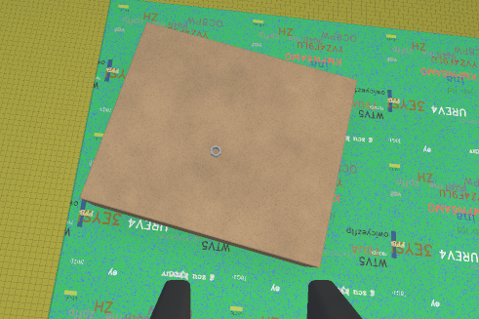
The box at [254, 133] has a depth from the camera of 37.4 cm.
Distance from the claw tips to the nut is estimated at 26.0 cm.
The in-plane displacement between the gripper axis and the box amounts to 3.0 cm right and 2.2 cm up.
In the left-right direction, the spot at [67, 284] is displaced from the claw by 15.4 cm left.
